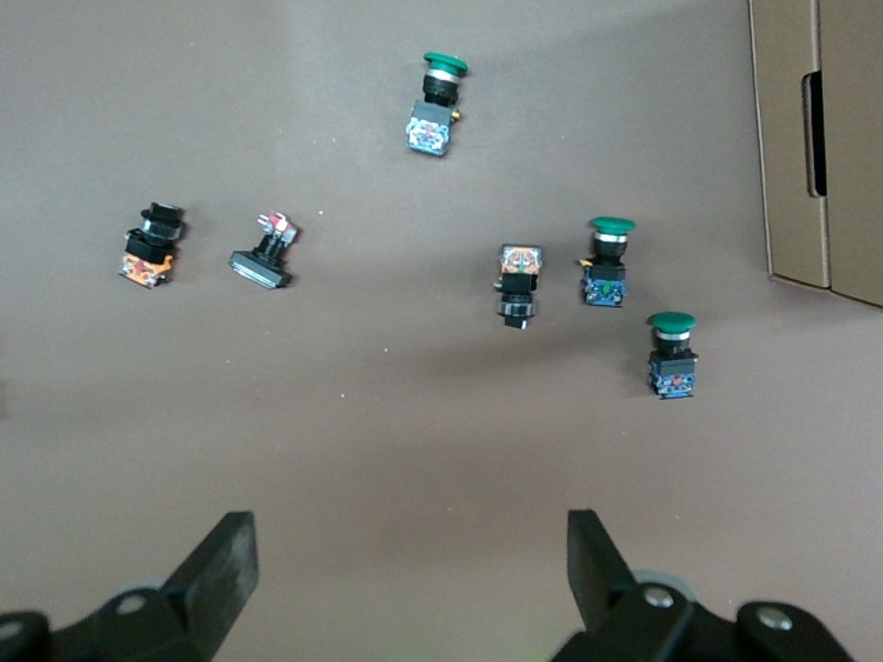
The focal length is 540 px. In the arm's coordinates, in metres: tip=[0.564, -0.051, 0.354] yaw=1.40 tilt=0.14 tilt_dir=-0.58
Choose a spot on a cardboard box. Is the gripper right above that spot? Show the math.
Cardboard box: at (821, 138)
Spot straight below the gripper: (451, 302)
Offset right in the picture ≈ 0.275 m
Offset up in the picture ≈ 0.140 m
Picture right, in the arm's axes = (cos(yaw), sin(yaw)) = (cos(1.40), sin(1.40)) = (0.170, 0.985)
Picture up, in the arm's axes = (-sin(yaw), cos(yaw)) = (-0.985, 0.170)
Move = offset right * picture right + offset up * picture up = 0.275 * (0.170, 0.985) + 0.140 * (-0.985, 0.170) = (-0.091, 0.295) m
Target = tip + move = (0.564, -0.051) + (-0.091, 0.295) = (0.473, 0.244) m
Distance to move = sqrt((-0.091)^2 + 0.295^2) = 0.309 m
Lined up (within 0.02 m)? 0.309 >= 0.02, so no
